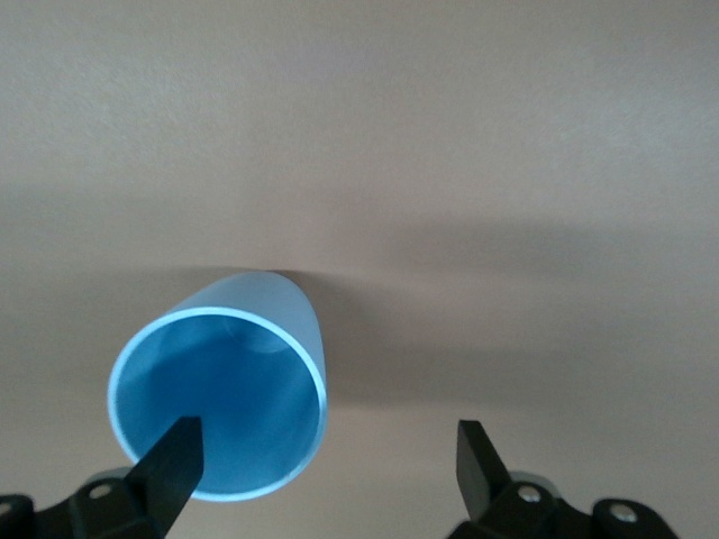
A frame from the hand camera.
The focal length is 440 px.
Which one's nearer, the surface at (29, 241) or the surface at (448, 458)?
Answer:
The nearer one is the surface at (29, 241).
Guess how far the surface at (9, 345) is from the lens.
Answer:
Approximately 258 millimeters.
closest to cam between the surface at (585, 473) and the surface at (289, 184)?
Answer:
The surface at (289, 184), I think.
How far does the surface at (301, 52) lie from the point of view of this shot?
Answer:
The surface at (301, 52) sits about 225 millimeters away.
distance the surface at (289, 184) and the surface at (9, 345)
Answer:
Close to 195 millimeters.
Is the camera more than 370 millimeters away from the surface at (229, 202)?
Answer:
no
